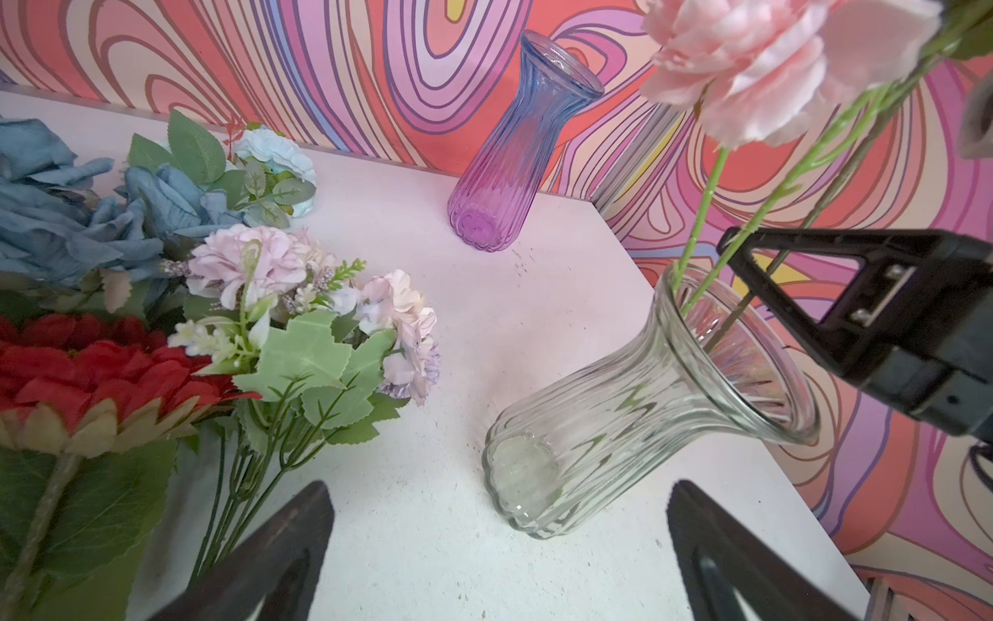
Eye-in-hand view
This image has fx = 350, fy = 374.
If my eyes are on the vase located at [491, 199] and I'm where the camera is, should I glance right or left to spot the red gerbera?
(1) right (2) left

2

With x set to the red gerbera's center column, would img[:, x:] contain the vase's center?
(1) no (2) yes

2

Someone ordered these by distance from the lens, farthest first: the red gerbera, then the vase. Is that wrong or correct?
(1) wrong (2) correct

1

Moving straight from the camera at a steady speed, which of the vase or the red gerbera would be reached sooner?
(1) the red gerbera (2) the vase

1

